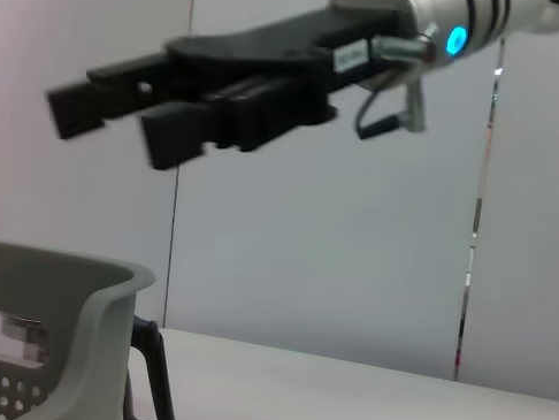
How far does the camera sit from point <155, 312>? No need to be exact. 96 cm or so.
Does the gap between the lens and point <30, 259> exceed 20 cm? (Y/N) Y.
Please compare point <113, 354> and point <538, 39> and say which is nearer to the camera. Point <113, 354>, by the look of it.
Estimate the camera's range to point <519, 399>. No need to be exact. About 79 cm.
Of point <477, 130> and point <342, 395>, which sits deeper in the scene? Point <477, 130> is further.
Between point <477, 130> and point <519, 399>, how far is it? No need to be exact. Close to 32 cm.
